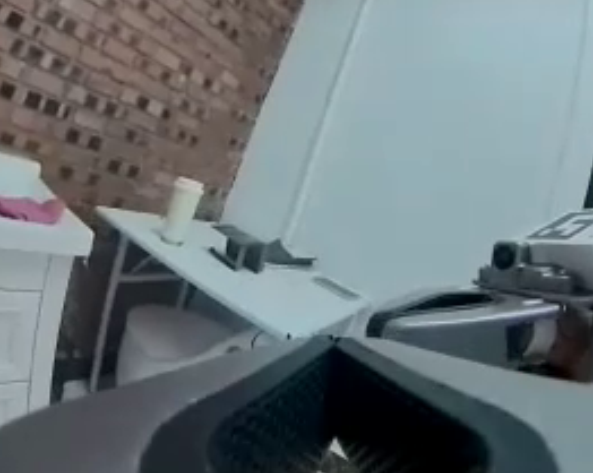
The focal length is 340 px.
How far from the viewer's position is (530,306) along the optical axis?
0.580 feet

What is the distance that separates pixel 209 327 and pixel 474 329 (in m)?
1.20

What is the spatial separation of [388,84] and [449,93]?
10.39 inches

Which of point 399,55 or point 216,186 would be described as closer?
point 399,55

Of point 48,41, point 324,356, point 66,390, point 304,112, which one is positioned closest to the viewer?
point 324,356

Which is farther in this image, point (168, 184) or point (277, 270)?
point (168, 184)

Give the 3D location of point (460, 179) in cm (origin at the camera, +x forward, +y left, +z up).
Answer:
(112.1, -58.6, 18.9)

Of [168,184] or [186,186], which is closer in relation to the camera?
[186,186]

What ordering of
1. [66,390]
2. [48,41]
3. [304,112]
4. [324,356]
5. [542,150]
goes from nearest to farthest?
[324,356], [48,41], [542,150], [66,390], [304,112]

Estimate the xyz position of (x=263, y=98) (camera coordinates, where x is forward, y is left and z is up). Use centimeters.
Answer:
(160.7, 17.4, 68.6)

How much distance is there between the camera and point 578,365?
177 mm

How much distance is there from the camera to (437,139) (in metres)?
1.17

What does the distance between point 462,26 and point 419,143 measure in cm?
56.7

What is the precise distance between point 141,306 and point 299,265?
604 mm

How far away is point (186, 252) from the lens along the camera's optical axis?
0.95 metres

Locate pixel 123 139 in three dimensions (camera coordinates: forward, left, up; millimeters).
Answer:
(1128, 628, 329)

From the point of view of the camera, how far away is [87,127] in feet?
3.31

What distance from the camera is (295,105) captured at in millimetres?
1517

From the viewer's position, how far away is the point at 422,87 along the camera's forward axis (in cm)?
121.3

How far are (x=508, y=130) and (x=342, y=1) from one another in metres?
1.07

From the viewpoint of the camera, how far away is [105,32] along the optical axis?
916 mm

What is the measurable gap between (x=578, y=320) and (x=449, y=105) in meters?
1.20

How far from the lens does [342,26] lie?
4.695 ft
